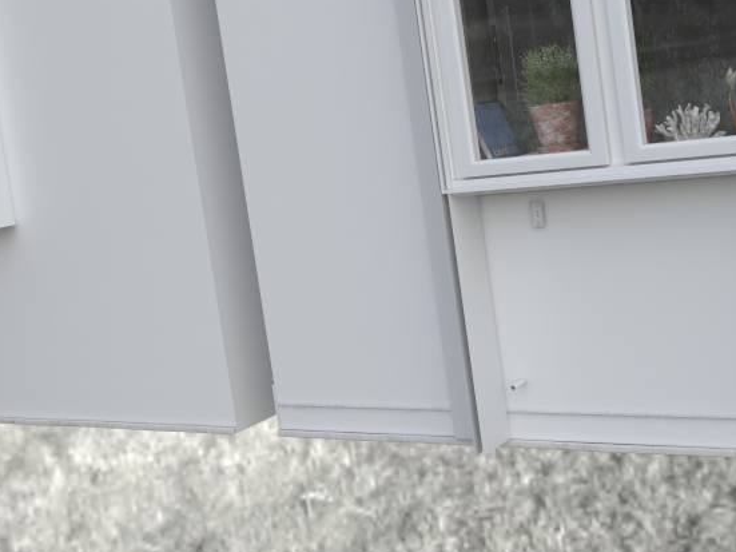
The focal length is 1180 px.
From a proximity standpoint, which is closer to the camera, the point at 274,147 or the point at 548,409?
the point at 548,409

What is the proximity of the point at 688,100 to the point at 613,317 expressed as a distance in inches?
27.5

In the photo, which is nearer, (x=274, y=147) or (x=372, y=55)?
(x=372, y=55)

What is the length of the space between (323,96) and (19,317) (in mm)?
1809

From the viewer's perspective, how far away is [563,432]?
3564 millimetres

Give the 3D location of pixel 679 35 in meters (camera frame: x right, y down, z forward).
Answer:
(0.80, -0.62, 2.99)

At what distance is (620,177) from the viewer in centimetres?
310

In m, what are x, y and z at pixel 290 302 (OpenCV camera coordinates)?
(-0.26, 0.09, 4.07)

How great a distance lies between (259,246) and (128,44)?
885 mm

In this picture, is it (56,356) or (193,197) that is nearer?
(193,197)

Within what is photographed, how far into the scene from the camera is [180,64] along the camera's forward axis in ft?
13.6

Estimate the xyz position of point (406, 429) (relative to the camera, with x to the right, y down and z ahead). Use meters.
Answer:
(0.13, 0.50, 3.90)

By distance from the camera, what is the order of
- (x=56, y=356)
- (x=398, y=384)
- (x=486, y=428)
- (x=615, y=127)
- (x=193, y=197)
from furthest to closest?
(x=56, y=356) → (x=193, y=197) → (x=398, y=384) → (x=486, y=428) → (x=615, y=127)

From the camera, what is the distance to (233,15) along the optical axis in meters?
3.97

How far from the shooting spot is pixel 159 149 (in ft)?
14.0

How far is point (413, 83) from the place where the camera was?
3.58m

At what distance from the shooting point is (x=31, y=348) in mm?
4894

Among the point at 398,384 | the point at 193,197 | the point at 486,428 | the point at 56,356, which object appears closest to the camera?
the point at 486,428

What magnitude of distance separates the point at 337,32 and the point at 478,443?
135 cm

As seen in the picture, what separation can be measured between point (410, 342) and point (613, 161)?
3.25 feet

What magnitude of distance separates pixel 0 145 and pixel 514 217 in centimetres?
227

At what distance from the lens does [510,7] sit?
3.25 metres

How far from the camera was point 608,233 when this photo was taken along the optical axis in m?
3.34
